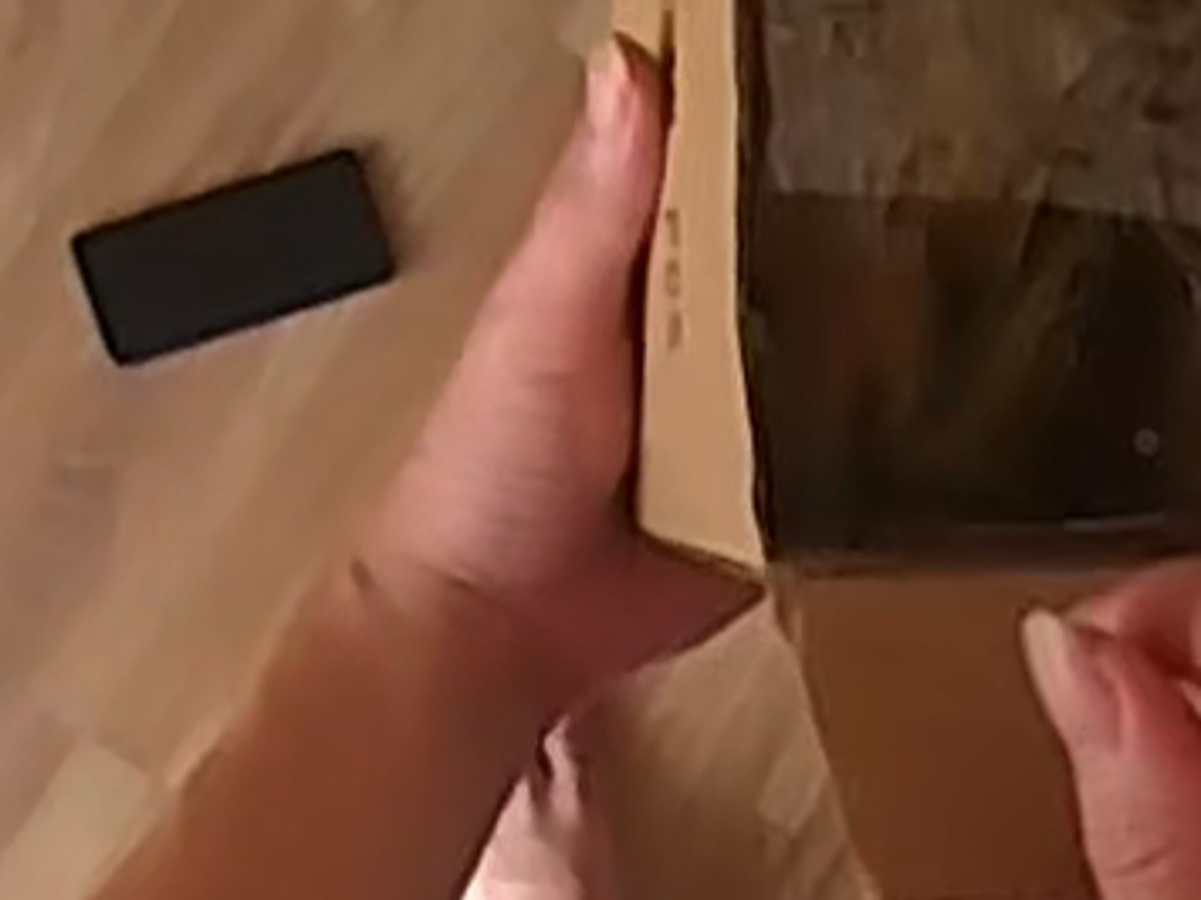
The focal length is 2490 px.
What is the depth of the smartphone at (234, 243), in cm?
138.7
